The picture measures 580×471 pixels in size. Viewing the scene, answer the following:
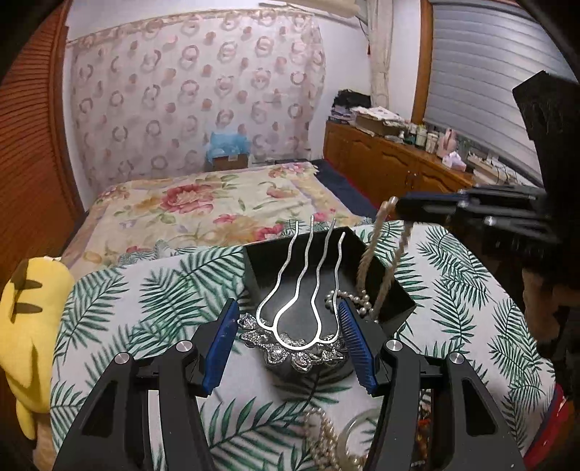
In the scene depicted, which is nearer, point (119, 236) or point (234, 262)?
point (234, 262)

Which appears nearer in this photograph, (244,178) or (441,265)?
(441,265)

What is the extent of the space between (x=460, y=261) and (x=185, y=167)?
2.035 m

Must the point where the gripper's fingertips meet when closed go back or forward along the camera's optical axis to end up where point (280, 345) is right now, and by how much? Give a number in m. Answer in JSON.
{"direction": "back", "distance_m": 0.021}

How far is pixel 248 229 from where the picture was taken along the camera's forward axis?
80.0 cm

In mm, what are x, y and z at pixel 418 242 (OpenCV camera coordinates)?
(225, -6, 342)

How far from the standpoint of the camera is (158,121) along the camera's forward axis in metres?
1.398

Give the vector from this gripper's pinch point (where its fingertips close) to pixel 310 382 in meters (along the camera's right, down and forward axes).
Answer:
(0.019, 0.086, 0.041)

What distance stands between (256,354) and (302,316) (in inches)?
2.32

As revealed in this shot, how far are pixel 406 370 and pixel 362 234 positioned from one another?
0.295m

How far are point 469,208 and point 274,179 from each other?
3.814ft

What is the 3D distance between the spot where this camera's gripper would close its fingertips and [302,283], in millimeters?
118

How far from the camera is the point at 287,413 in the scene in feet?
0.485

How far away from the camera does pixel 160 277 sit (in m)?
0.247

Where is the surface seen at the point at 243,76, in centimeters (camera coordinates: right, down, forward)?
(-39.4, -144.6, 145.6)

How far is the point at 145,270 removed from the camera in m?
0.252

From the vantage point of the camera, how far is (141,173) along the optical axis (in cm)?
158.2

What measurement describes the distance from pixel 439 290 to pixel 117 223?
108.7 centimetres

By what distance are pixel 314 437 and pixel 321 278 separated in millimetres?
171

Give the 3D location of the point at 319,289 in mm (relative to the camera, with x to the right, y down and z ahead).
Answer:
(33, 47, 242)

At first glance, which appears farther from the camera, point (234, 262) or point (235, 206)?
point (235, 206)

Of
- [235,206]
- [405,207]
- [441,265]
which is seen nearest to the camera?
[405,207]

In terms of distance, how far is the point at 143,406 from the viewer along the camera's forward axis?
50mm

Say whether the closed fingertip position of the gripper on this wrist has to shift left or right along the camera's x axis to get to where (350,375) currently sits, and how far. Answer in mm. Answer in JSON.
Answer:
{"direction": "right", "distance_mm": 57}

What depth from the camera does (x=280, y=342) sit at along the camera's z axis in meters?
0.109

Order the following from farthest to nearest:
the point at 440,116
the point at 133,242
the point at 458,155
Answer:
1. the point at 440,116
2. the point at 458,155
3. the point at 133,242

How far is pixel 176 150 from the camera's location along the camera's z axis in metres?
1.626
